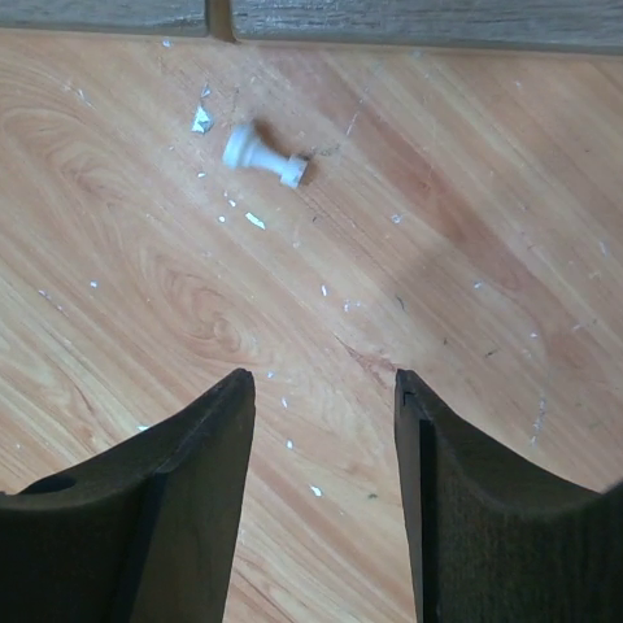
am I lined up on the white pawn seen at (248, 152) to within 2 cm
Yes or no? -> No
am I lined up on the small whitish scrap seen at (203, 122) to within 3 cm
Yes or no? -> No
In the approach direction, what's the distance between the fingertips and the white pawn seen at (248, 152) in centimeters? -> 9.7 cm
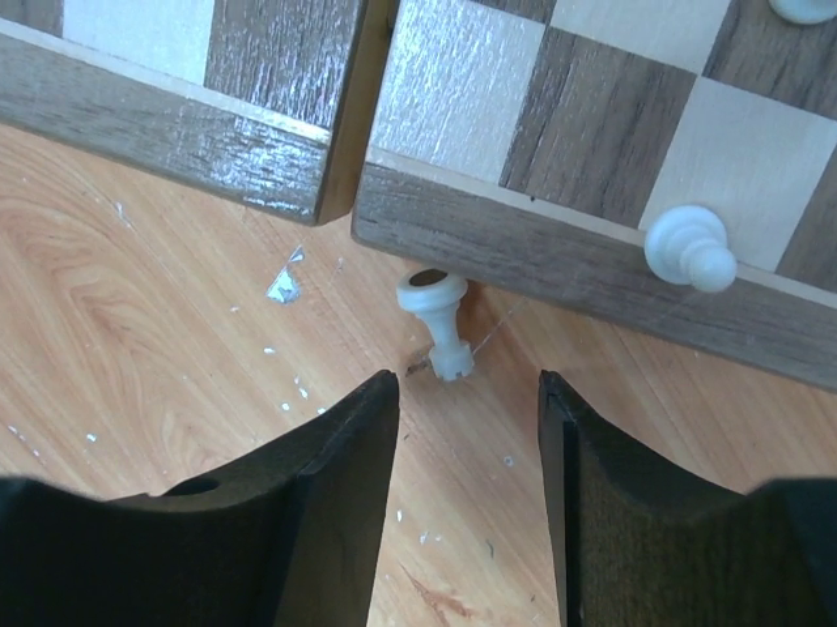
am I lined up on the white pawn seen at (430, 288) to within 4.3 cm
Yes or no? -> Yes
am I lined up on the board seen at (581, 114) to within 5 cm
Yes or no? -> No
In the approach direction, what's the distance between the fingertips and the board seen at (581, 114) in centimeters? -> 1.7 cm
